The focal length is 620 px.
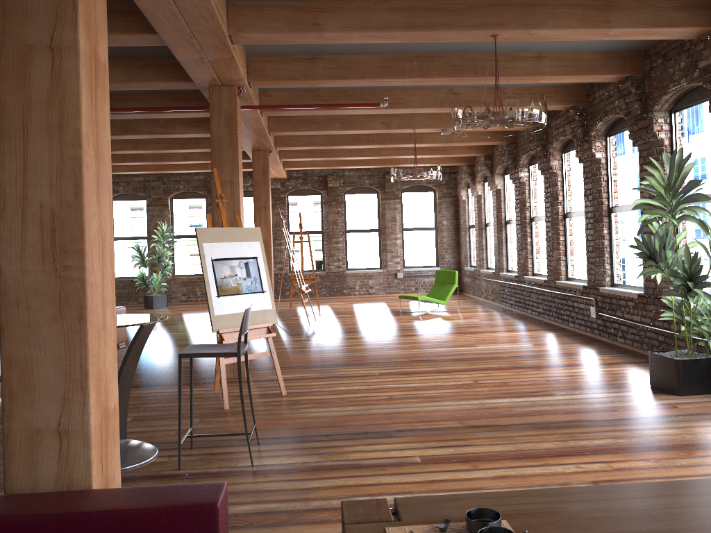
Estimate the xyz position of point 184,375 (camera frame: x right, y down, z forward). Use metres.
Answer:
(-1.87, 1.50, 6.72)

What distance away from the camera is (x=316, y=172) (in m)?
15.7

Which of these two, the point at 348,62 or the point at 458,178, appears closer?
the point at 348,62

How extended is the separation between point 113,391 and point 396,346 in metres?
6.03

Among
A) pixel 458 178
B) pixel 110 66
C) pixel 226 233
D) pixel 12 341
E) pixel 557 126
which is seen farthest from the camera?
pixel 458 178

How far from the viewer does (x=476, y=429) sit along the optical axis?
14.6ft

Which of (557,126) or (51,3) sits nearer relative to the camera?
(51,3)

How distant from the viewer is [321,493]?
3.40m

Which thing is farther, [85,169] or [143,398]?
[143,398]

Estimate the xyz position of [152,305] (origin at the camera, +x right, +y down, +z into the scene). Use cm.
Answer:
(-480, 160, 1454)

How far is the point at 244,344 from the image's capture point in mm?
4181

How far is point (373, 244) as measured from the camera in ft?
52.5

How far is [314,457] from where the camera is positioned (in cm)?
397

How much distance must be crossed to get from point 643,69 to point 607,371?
3.32m

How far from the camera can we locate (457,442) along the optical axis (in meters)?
4.17

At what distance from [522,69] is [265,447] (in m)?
4.76

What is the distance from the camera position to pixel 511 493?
1978 millimetres

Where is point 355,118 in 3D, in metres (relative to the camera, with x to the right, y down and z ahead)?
(-0.01, -1.85, 9.50)

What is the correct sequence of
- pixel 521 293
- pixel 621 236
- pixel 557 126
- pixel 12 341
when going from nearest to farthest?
pixel 12 341 → pixel 621 236 → pixel 557 126 → pixel 521 293

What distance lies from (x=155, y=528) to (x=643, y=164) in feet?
21.7

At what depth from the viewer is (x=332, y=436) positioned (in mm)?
4399

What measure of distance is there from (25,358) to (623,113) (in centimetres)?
699

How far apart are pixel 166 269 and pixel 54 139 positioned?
13.3 meters
